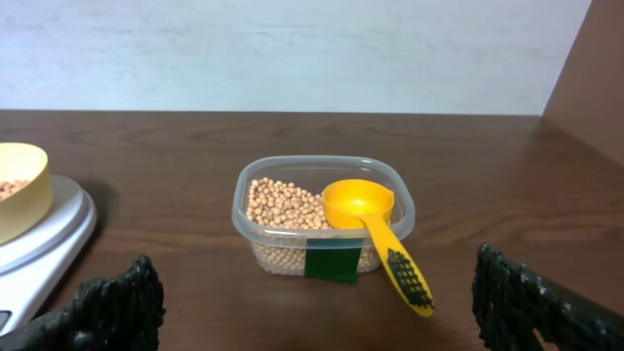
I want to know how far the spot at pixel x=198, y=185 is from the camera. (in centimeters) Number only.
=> 40.6
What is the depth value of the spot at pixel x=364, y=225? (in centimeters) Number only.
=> 25.9
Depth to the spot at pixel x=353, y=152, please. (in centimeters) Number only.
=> 49.6
